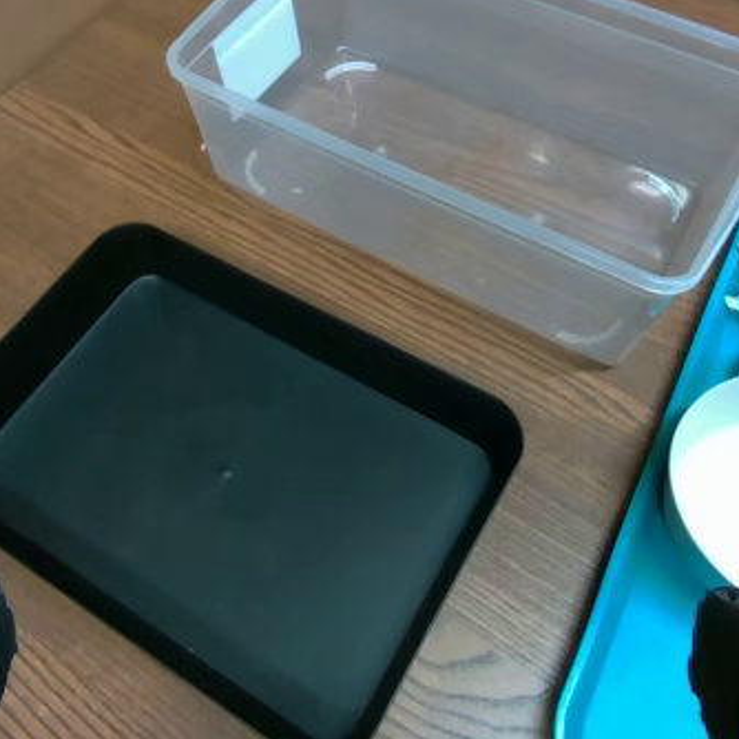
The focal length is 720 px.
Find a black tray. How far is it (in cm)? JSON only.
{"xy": [231, 467], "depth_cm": 39.1}
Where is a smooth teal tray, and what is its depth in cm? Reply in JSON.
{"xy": [629, 713], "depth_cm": 32.5}
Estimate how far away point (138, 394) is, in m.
0.414
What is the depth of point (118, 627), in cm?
35.0
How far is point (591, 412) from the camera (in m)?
0.400
